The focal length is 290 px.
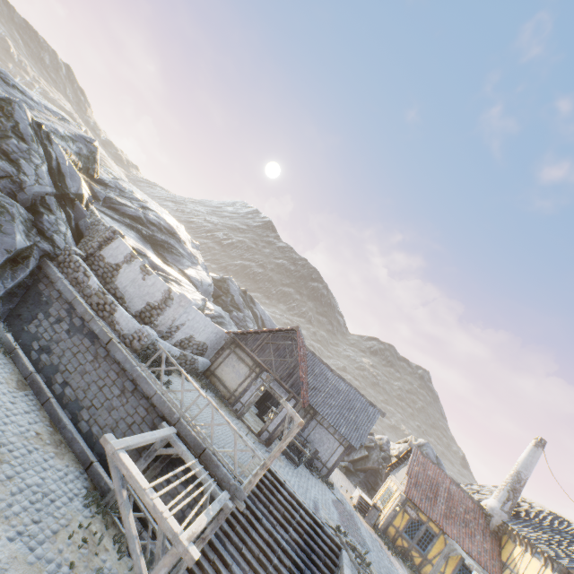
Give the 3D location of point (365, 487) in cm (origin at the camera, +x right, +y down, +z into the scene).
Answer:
(710, 1814, 2597)

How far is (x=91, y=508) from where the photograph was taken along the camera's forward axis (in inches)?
353

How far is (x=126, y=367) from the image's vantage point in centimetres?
1157

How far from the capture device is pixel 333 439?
1998cm

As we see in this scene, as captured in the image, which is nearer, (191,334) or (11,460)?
(11,460)

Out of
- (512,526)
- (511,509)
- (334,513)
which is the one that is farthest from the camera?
(511,509)

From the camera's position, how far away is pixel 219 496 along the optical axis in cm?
880

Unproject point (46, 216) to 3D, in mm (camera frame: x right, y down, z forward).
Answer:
(-11760, -3438, 14016)

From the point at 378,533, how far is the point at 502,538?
8350 mm

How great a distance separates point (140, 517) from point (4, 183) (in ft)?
48.3

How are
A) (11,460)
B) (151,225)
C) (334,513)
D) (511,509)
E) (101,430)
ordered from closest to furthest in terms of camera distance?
(11,460) < (101,430) < (334,513) < (511,509) < (151,225)

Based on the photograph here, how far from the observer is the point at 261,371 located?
16.9 metres

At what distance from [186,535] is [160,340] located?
8.29 meters

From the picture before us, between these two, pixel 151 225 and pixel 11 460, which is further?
pixel 151 225

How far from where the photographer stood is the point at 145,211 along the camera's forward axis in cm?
2659

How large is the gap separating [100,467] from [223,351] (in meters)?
8.26

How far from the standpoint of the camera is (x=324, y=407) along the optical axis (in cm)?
2027

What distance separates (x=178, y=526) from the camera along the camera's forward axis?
265 inches

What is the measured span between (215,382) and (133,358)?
20.4 feet

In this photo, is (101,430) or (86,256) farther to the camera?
(86,256)

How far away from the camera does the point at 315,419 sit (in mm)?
20516

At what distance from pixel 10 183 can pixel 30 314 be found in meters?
5.91

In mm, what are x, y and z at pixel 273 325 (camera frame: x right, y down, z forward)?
(-1820, 5333, 40156)
